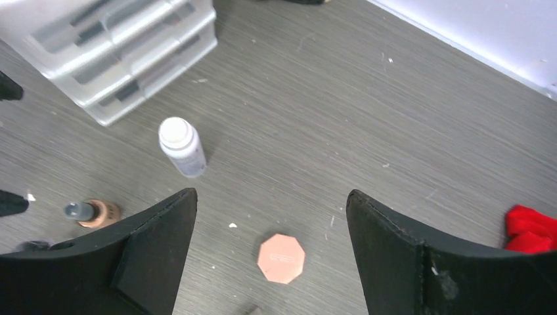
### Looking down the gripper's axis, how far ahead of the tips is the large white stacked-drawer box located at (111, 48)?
~22.4 cm

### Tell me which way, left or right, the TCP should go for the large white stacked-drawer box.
left

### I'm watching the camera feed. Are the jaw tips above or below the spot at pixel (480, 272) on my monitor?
above

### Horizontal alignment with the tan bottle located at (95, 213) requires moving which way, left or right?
left

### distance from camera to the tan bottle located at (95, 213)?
~34.4 cm

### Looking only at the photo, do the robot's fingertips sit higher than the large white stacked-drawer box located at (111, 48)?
no

